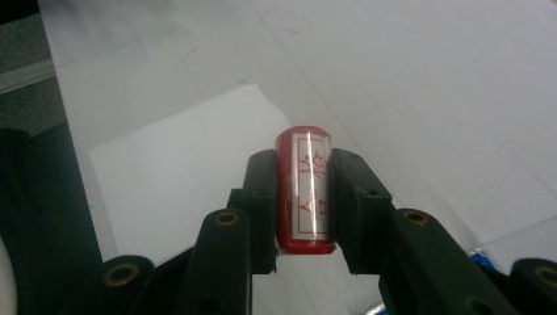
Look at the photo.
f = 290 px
> Depth reading at point (305, 184)?
0.091 metres.
> Depth reading at point (338, 125)?
0.236 metres.
> Depth reading at point (435, 85)?
0.258 metres.
> Depth reading at point (319, 87)?
0.254 metres.
> Depth reading at point (205, 183)?
0.210 metres.
> Depth reading at point (155, 163)?
0.216 metres.
> What distance separates point (298, 124) from the camera?
0.236 metres.
> Point (155, 163) is how far from point (338, 125)?
0.147 metres.
